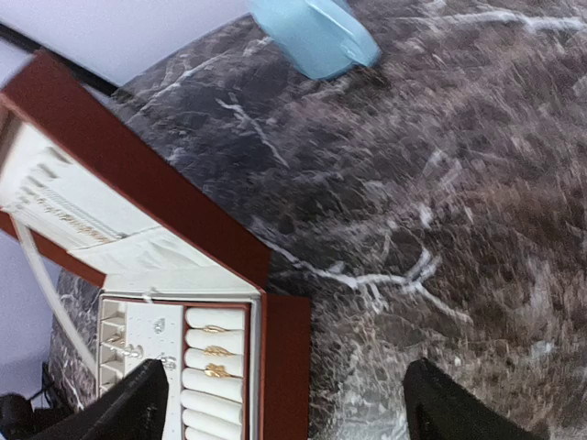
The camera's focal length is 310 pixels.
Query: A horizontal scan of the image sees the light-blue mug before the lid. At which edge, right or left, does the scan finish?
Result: left
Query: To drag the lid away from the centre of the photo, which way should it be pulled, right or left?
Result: left
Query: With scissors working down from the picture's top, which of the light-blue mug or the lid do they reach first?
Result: the light-blue mug
